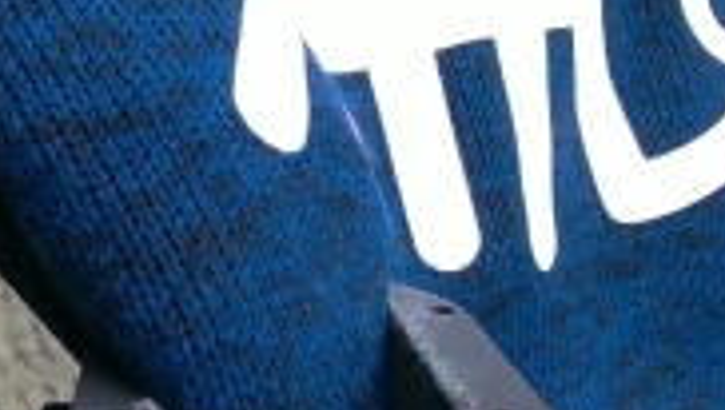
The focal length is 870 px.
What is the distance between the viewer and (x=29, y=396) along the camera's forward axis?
29.2 centimetres

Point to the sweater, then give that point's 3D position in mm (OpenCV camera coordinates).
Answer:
[551,185], at (29, -3, 146)

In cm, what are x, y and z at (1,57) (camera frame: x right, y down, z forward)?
(-3.4, -1.4, 7.8)

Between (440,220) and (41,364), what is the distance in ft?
0.752

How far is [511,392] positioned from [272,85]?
0.128ft

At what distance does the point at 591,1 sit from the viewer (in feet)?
0.531

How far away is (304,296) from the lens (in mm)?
87

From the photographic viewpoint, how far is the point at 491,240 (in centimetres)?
12.8

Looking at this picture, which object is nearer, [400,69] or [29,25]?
[29,25]

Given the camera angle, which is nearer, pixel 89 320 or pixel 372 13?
pixel 89 320

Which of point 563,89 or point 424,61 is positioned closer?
point 424,61

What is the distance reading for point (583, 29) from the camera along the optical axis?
0.525 ft

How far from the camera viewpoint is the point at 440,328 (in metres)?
0.092

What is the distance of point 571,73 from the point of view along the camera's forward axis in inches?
6.17

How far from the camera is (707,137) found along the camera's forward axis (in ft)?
0.553

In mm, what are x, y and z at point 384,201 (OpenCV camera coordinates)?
(2, 0, 104)
